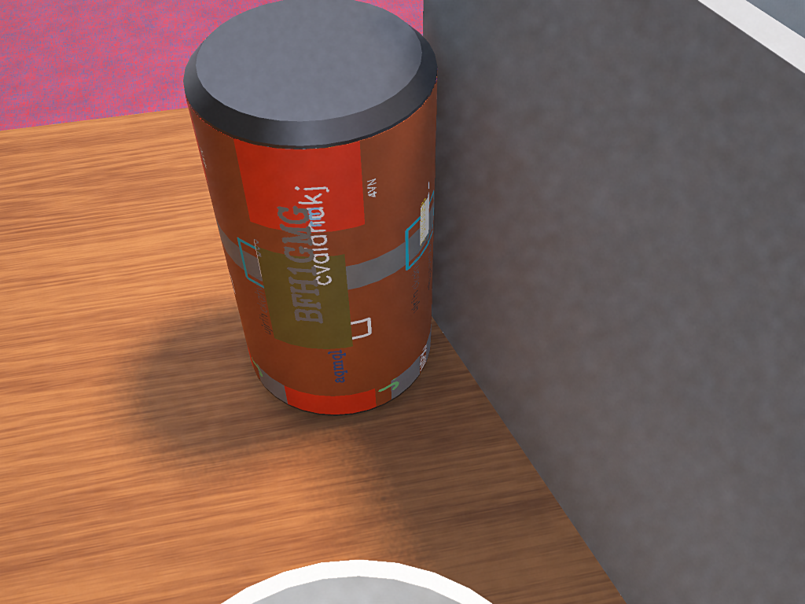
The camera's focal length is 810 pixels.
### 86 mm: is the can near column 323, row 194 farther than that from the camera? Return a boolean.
True

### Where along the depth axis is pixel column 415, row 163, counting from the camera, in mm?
213 mm

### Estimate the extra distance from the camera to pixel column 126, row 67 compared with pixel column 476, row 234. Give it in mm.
1715 mm

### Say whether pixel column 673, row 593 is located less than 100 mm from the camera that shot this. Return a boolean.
False

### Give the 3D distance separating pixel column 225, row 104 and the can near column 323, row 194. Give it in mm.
32 mm

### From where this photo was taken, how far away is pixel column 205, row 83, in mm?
201 mm

